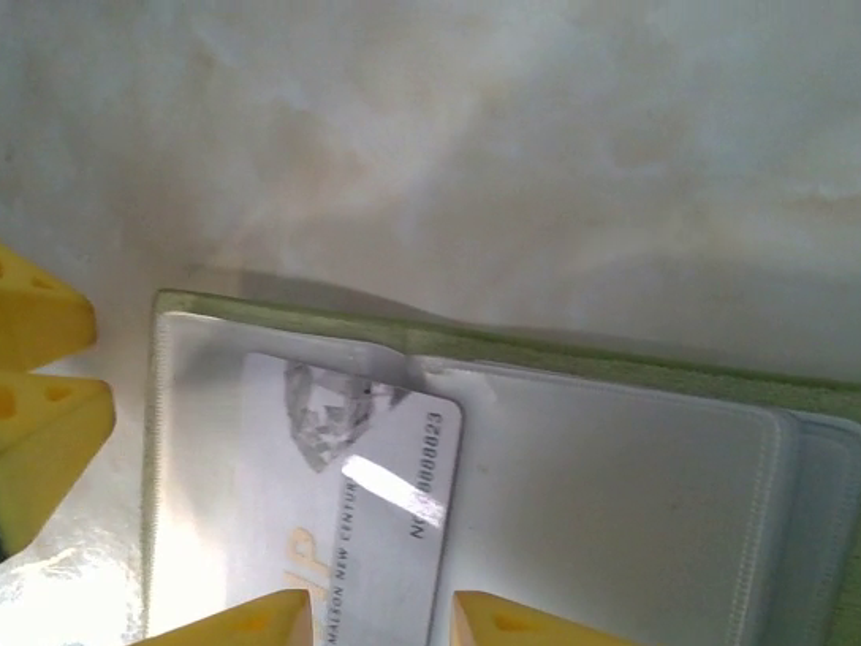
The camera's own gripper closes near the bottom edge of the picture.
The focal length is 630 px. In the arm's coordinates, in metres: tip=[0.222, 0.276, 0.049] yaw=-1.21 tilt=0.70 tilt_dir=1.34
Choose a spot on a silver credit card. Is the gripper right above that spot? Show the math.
Silver credit card: pixel (379, 475)
Spot straight below the gripper: (473, 561)
Offset right in the image ≈ -0.021 m
Offset up in the image ≈ 0.014 m
Image right, in the arm's axes = (cos(yaw), sin(yaw)) = (cos(-1.21), sin(-1.21)) = (0.353, -0.936)
Image up, in the arm's axes = (-sin(yaw), cos(yaw)) = (0.936, 0.353)
Move = offset right * image right + offset up * image up = -0.021 * (0.353, -0.936) + 0.014 * (0.936, 0.353) = (0.006, 0.025) m
Target = tip + move = (0.222, 0.276) + (0.006, 0.025) = (0.228, 0.301) m
Length of the move = sqrt(0.006^2 + 0.025^2) = 0.026 m
Lined up (within 0.02 m)? 0.026 >= 0.02, so no
